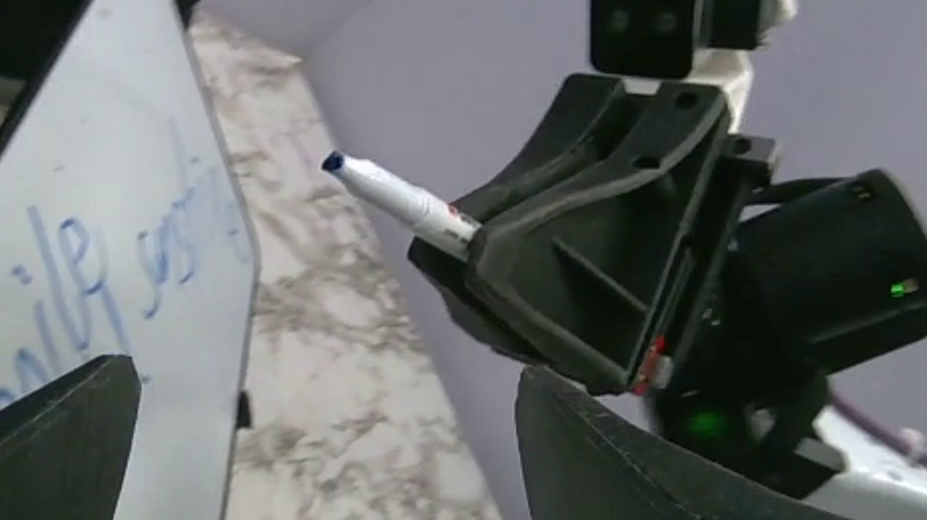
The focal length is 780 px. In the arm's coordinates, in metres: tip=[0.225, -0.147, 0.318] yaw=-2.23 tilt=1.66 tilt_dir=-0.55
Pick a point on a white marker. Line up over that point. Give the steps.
White marker: at (435, 222)
Spot straight below the gripper: below the picture
Gap right in the picture ≈ 0.013 m
Gap up in the picture ≈ 0.044 m
Picture right, in the arm's axes = (cos(yaw), sin(yaw)) = (cos(-2.23), sin(-2.23)) = (-0.612, -0.790)
Picture up, in the arm's axes = (-sin(yaw), cos(yaw)) = (0.790, -0.612)
Move = gap right × picture right + gap up × picture up = 0.013 × (-0.612, -0.790) + 0.044 × (0.790, -0.612) = (0.027, -0.037) m
New position = tip + move = (0.225, -0.147) + (0.027, -0.037) = (0.252, -0.184) m
Distance to move = √(0.027² + (-0.037)²) = 0.046 m
Lined up before moving (within 0.02 m)? 0.046 ≥ 0.02, so no
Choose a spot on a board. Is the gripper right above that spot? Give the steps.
Board: at (94, 238)
Spot straight below the gripper: below the picture
Gap right in the picture ≈ 0.015 m
Gap up in the picture ≈ 0.196 m
Picture right, in the arm's axes = (cos(yaw), sin(yaw)) = (cos(-2.23), sin(-2.23)) = (-0.612, -0.790)
Picture up, in the arm's axes = (-sin(yaw), cos(yaw)) = (0.790, -0.612)
Move = gap right × picture right + gap up × picture up = 0.015 × (-0.612, -0.790) + 0.196 × (0.790, -0.612) = (0.146, -0.132) m
New position = tip + move = (0.225, -0.147) + (0.146, -0.132) = (0.371, -0.279) m
Distance to move = √(0.146² + (-0.132)²) = 0.197 m
Lined up (within 0.02 m)? 0.197 ≥ 0.02, so no
